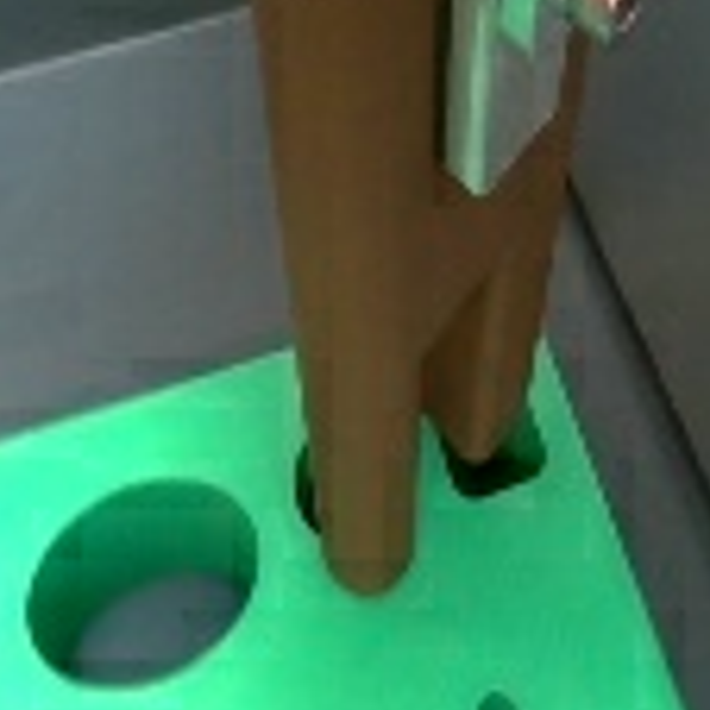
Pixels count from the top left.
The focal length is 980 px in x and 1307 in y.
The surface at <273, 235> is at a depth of 35 cm.
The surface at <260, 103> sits 37 cm from the camera.
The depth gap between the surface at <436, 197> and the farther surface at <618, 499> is 17 cm.
